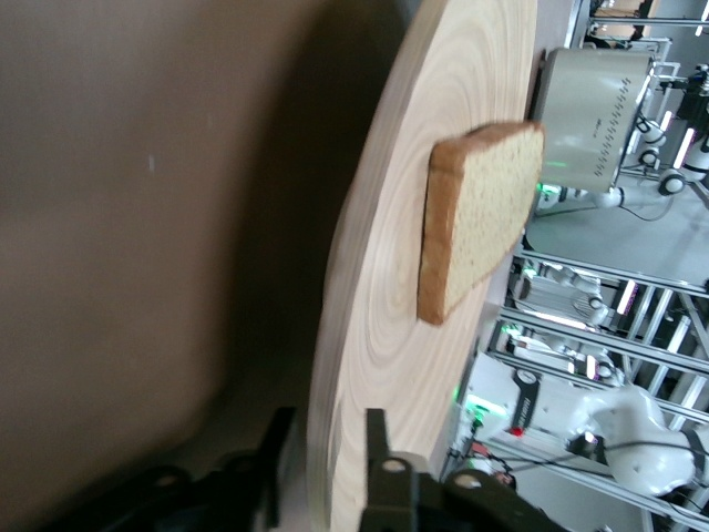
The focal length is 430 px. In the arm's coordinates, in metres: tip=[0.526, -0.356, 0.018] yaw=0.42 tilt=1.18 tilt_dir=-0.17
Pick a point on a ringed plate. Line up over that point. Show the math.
Ringed plate: pixel (377, 310)
Going straight down, the gripper lands at: (285, 413)
Gap right in the image ≈ 0.054 m
Gap up in the image ≈ 0.018 m
Image right, in the arm's axes = (cos(yaw), sin(yaw)) = (cos(0.42), sin(0.42)) = (0.913, 0.408)
Image up, in the arm's axes = (-sin(yaw), cos(yaw)) = (-0.408, 0.913)
Move = gap right × image right + gap up × image up = 0.054 × (0.913, 0.408) + 0.018 × (-0.408, 0.913) = (0.042, 0.038) m
Goal = tip + move = (0.526, -0.356) + (0.042, 0.038) = (0.568, -0.318) m
Distance to move = √(0.042² + 0.038²) = 0.057 m
Already lined up (within 0.02 m)? 0.057 ≥ 0.02, so no
